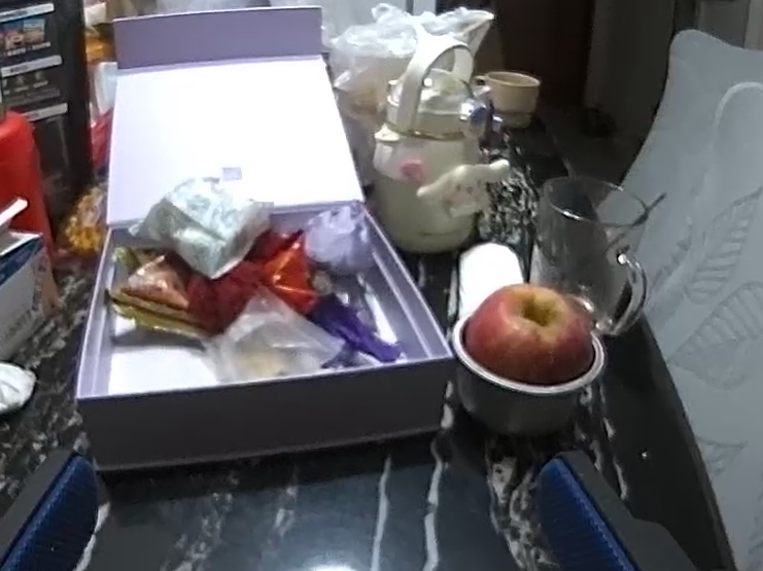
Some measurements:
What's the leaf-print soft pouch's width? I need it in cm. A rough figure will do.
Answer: 8cm
